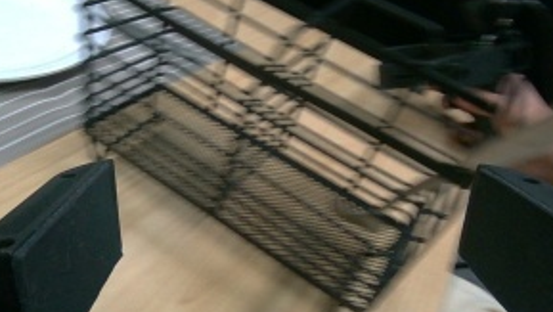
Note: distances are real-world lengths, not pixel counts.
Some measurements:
dist point (485, 267) to point (293, 140):
27.8 cm
dist point (69, 14) to point (289, 222):
29.9 cm
dist point (316, 161) to point (25, 178):
21.6 cm
camera range gap point (293, 140) over point (485, 267):
27.4 cm
point (176, 253) camera depth:
24.2 cm
farther target (point (25, 178), point (316, 161)):
point (316, 161)
